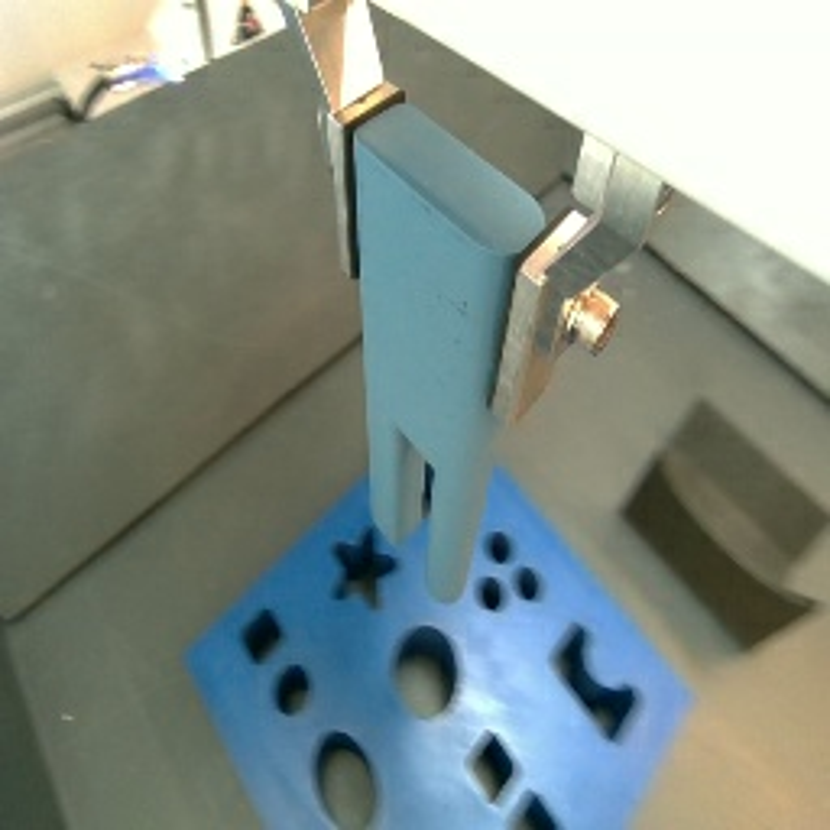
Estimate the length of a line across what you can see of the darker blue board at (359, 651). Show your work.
Physical size ≈ 29.3 cm
Edges: (192, 651), (653, 651)
Apparent size = 653 - 192 = 461 px
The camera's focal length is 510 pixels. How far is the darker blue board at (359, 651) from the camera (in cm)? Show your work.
Distance from the camera = focal length · physical size / apparent size = 510 · 29.3 / 461 = 32.4 cm
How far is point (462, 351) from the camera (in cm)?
13.5
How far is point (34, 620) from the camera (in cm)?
36.4
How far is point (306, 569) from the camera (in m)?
0.340
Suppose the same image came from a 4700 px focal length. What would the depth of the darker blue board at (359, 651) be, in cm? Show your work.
Distance from the camera = focal length · physical size / apparent size = 4700 · 29.3 / 461 = 298.7 cm
